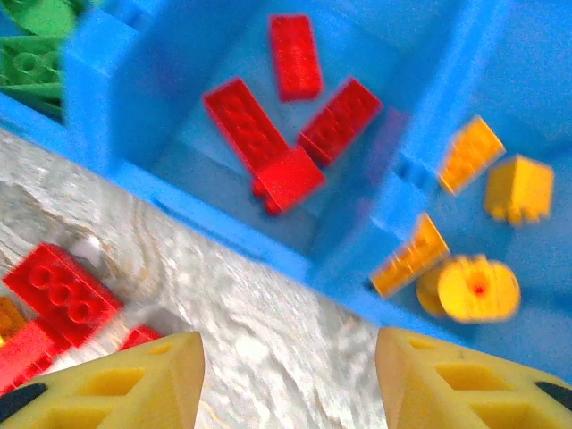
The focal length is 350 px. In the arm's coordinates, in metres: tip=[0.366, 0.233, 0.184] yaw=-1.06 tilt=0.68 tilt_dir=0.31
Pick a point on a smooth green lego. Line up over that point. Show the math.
Smooth green lego: at (38, 17)
Where the gripper would land: (255, 314)
Error right in the image: about -0.145 m
Error up in the image: about 0.193 m
Image right, in the arm's axes = (cos(yaw), sin(yaw)) = (cos(-1.06), sin(-1.06)) = (0.489, -0.872)
Image up, in the arm's axes = (-sin(yaw), cos(yaw)) = (0.872, 0.489)
Move = error right * image right + error up * image up = -0.145 * (0.489, -0.872) + 0.193 * (0.872, 0.489) = (0.097, 0.221) m
Goal = tip + move = (0.366, 0.233) + (0.097, 0.221) = (0.463, 0.454) m
Length of the move = sqrt(0.097^2 + 0.221^2) = 0.241 m
Lined up before moving (within 0.02 m)? 0.241 >= 0.02, so no
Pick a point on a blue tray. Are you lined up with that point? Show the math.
Blue tray: at (443, 62)
Where the gripper would land: (255, 314)
Error right in the image: about 0.089 m
Error up in the image: about 0.128 m
Image right, in the arm's axes = (cos(yaw), sin(yaw)) = (cos(-1.06), sin(-1.06)) = (0.489, -0.872)
Image up, in the arm's axes = (-sin(yaw), cos(yaw)) = (0.872, 0.489)
Move = error right * image right + error up * image up = 0.089 * (0.489, -0.872) + 0.128 * (0.872, 0.489) = (0.155, -0.015) m
Goal = tip + move = (0.366, 0.233) + (0.155, -0.015) = (0.521, 0.218) m
Length of the move = sqrt(0.155^2 + (-0.015)^2) = 0.156 m
Lined up (within 0.02 m)? 0.156 >= 0.02, so no
